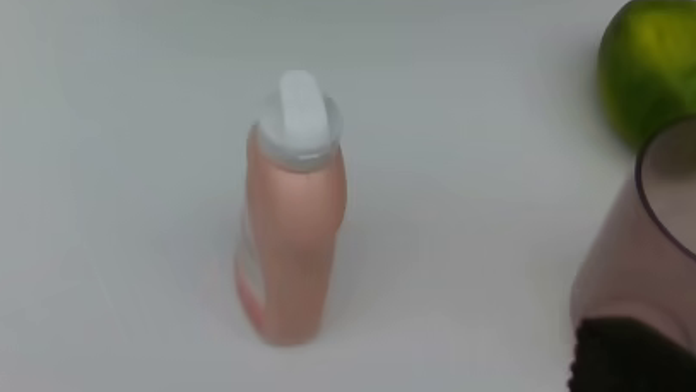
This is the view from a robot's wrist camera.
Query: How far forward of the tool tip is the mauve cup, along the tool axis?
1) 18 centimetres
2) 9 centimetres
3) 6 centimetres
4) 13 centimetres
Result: 1)
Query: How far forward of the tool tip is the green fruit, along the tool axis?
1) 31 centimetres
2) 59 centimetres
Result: 1)
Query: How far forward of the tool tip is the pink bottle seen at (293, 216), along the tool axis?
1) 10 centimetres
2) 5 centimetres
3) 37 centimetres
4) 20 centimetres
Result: 4)
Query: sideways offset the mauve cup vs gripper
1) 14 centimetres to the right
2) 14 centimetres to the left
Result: 1)
